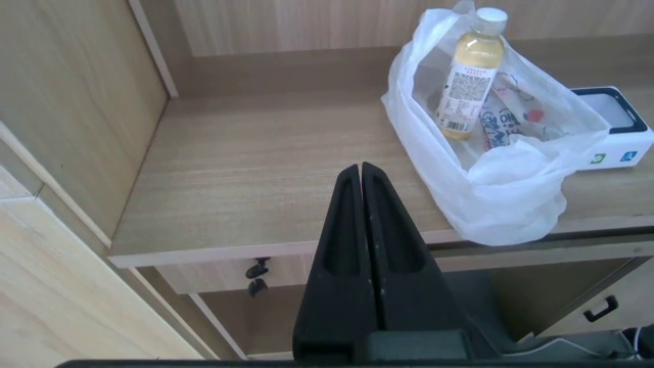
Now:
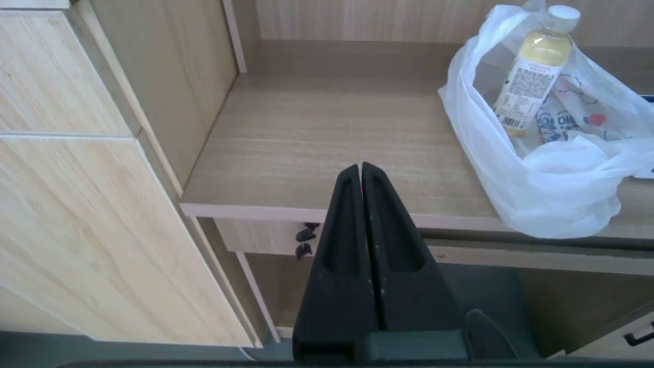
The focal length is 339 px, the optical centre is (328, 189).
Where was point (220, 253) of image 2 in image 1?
[169, 297]
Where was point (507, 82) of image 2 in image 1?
[446, 86]
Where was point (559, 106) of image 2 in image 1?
[500, 104]
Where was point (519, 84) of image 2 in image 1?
[458, 88]
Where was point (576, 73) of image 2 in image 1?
[512, 71]
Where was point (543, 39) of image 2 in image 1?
[475, 42]
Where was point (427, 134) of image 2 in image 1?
[374, 146]
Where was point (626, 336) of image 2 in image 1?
[585, 313]
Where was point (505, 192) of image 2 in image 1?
[455, 205]
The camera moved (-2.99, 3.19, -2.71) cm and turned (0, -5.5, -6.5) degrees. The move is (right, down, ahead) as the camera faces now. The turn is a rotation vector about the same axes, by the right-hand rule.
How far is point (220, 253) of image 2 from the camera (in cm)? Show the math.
Same point in image 1: (169, 297)
Lens distortion: small
With the camera's turn undone = (169, 297) rotated by (0, 5.5, 6.5) degrees = (196, 277)
Shift in x = 196 − 220 = -24 px
Pixels from centre = 196 − 328 = -132 px
Depth = (focal length × move right − pixels from centre × move ahead) / shift = (339 × (-2.99) − (-132) × (-2.71)) / (-24) = (-1013.61 − 357.72) / (-24) = -1371.33 / (-24) = 57.1 cm
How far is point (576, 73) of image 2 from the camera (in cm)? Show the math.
Same point in image 1: (512, 71)
Lens distortion: small
With the camera's turn undone = (512, 71) rotated by (0, 5.5, 6.5) degrees = (570, 89)
Shift in y = 89 − 73 = 16 px
Pixels from centre = 89 − 189 = -100 px
Depth = (focal length × move down − pixels from centre × move ahead) / shift = (339 × 3.19 − (-100) × (-2.71)) / 16 = (1081.41 − 271) / 16 = 810.41 / 16 = 50.7 cm
